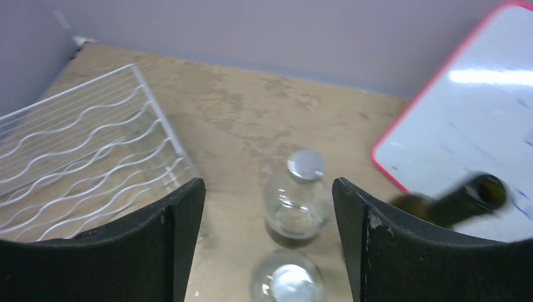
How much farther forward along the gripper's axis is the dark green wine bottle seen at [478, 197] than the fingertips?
approx. 1.1 cm
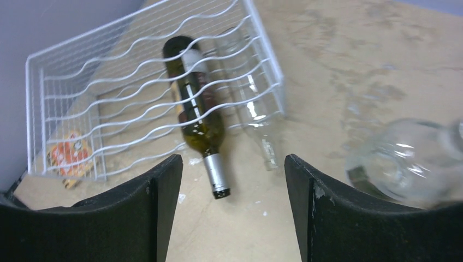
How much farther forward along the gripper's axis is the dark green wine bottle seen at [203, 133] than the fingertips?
approx. 15.8 cm
